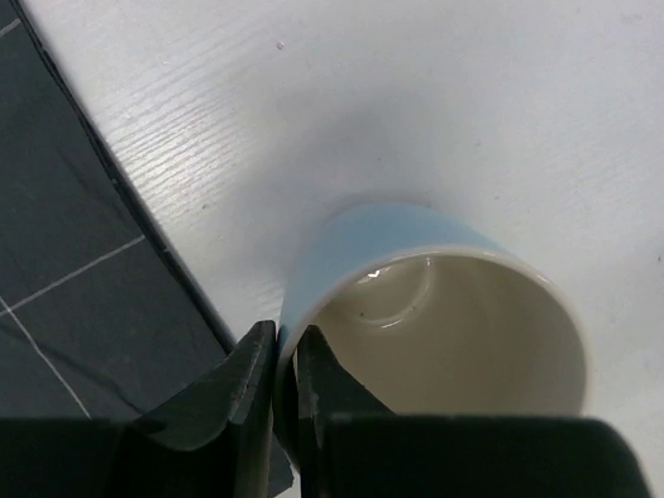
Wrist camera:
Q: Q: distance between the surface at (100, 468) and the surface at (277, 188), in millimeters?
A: approx. 178 mm
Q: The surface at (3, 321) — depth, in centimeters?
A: approx. 19.9 cm
